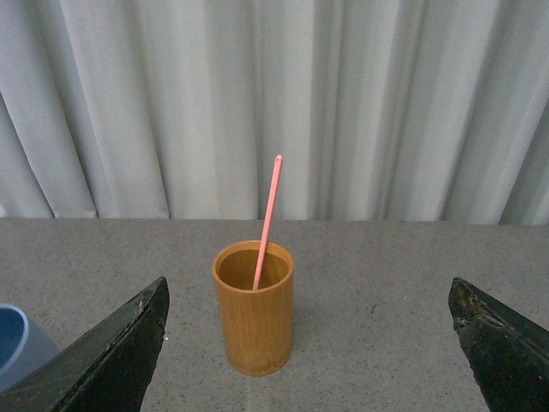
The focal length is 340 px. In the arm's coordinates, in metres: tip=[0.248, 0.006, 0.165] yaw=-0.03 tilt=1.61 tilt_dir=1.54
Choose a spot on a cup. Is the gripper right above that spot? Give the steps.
Cup: pixel (256, 317)
Where the gripper would land: below the image
Offset right in the image ≈ -0.031 m
Offset up in the image ≈ 0.163 m
Image right, in the arm's axes = (cos(yaw), sin(yaw)) = (cos(-0.03), sin(-0.03)) = (1.000, -0.030)
Image up, in the arm's axes = (-sin(yaw), cos(yaw)) = (0.030, 1.000)
Move = offset right × image right + offset up × image up = -0.031 × (1.000, -0.030) + 0.163 × (0.030, 1.000) = (-0.026, 0.164) m
Goal = tip + move = (0.248, 0.006) + (-0.026, 0.164) = (0.222, 0.170) m
Distance to move = √((-0.026)² + 0.164²) = 0.166 m
Lined up (within 0.02 m)? 0.166 ≥ 0.02, so no
